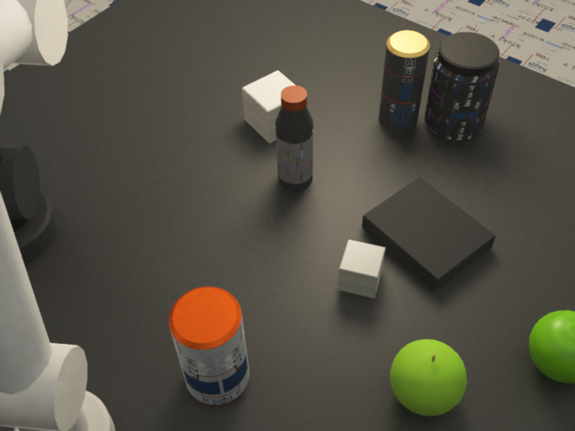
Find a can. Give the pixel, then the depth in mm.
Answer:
(403, 81), 877 mm

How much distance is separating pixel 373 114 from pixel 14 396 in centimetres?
61.2

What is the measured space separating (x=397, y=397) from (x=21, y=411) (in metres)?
0.34

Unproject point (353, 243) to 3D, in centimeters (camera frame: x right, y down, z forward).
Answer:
(7.4, 3.2, 78.0)

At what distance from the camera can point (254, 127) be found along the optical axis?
0.96 metres

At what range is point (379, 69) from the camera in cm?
103.8

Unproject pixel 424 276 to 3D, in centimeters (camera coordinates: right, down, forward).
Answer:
(15.4, 6.9, 78.9)

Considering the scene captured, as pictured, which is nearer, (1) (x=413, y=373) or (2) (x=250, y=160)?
(1) (x=413, y=373)

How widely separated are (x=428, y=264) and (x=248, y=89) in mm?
336

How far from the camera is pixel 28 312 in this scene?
514mm

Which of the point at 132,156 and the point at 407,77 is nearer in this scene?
the point at 407,77

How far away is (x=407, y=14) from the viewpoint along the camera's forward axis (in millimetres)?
2491

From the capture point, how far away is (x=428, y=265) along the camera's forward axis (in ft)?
2.56

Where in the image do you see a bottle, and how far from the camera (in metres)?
[294,140], 0.818 metres

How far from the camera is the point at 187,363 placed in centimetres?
64.5

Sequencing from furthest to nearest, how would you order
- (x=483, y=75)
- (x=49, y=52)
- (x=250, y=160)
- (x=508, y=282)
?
(x=250, y=160), (x=483, y=75), (x=508, y=282), (x=49, y=52)

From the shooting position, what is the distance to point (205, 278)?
2.643 feet

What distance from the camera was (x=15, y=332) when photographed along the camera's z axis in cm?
51.0

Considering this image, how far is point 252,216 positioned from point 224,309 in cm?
24.3
